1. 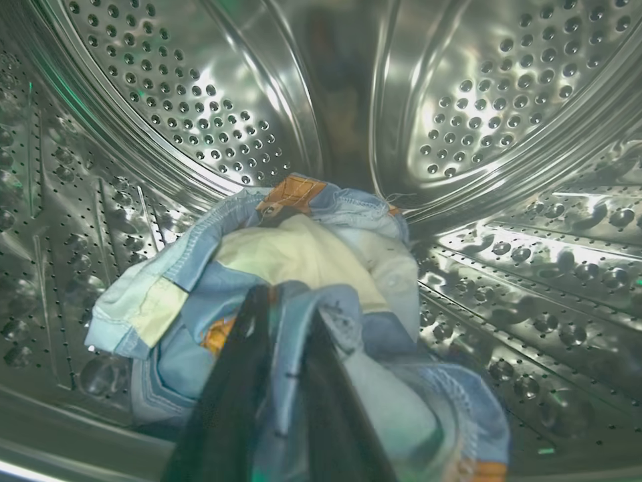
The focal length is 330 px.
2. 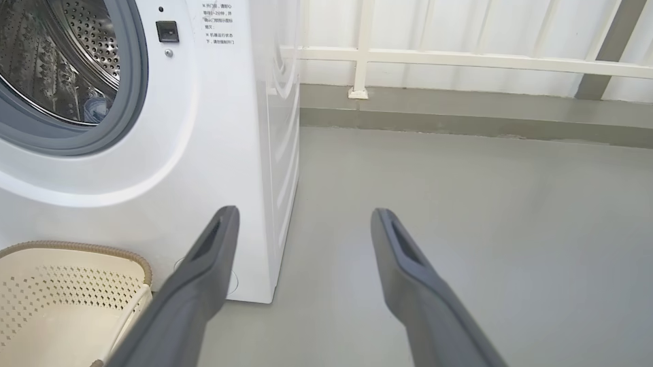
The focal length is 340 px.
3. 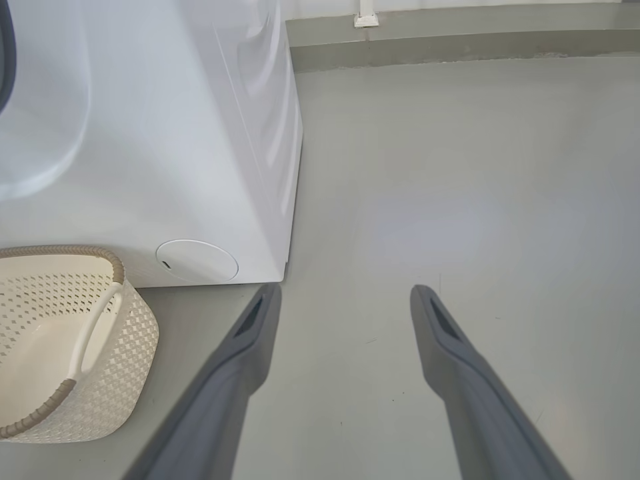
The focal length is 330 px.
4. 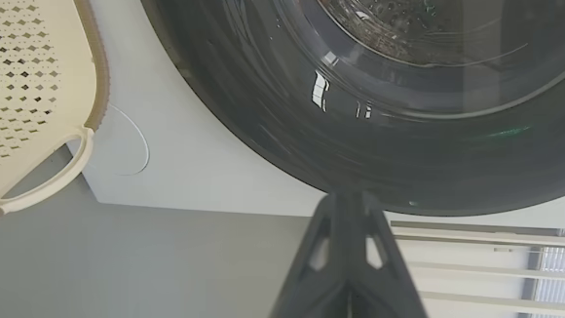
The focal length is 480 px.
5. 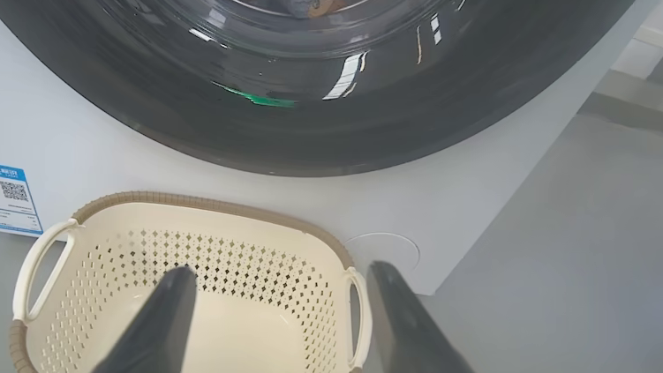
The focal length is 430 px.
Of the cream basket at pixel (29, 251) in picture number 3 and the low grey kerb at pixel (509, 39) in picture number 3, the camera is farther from the low grey kerb.
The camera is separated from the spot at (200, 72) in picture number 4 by 411 mm.
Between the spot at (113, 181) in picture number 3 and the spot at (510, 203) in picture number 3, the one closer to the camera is the spot at (113, 181) in picture number 3.
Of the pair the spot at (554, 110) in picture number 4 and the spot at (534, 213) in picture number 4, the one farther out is the spot at (534, 213) in picture number 4.
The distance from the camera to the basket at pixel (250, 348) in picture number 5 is 474 mm.
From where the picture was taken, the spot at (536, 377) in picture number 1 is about 220 mm away.
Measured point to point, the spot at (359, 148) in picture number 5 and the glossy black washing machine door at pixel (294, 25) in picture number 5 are 112 mm apart.
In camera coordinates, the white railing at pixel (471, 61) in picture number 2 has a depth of 1062 mm.
